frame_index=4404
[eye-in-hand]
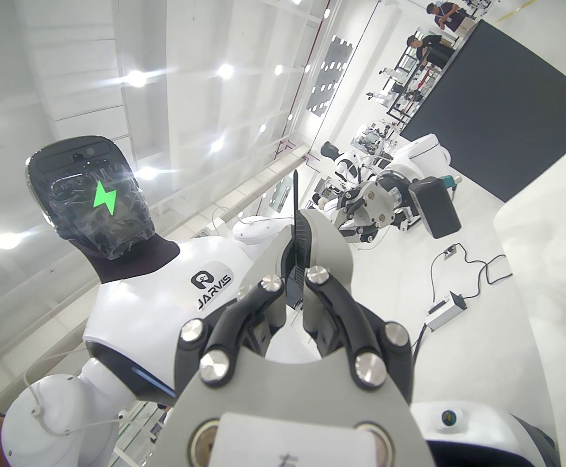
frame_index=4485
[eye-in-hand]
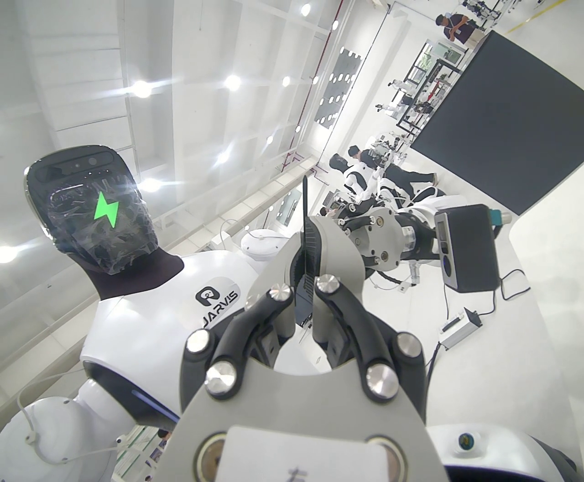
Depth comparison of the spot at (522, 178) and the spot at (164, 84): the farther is the spot at (164, 84).
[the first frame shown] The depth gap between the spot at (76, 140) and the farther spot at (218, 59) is 9.9 feet.
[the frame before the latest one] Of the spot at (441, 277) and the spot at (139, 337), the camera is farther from the spot at (441, 277).
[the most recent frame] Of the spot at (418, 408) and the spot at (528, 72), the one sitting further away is the spot at (528, 72).
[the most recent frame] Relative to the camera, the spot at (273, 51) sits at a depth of 13.6 feet.
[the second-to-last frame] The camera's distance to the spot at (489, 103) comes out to 3.8 feet.
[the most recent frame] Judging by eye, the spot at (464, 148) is 4.4 feet from the camera.
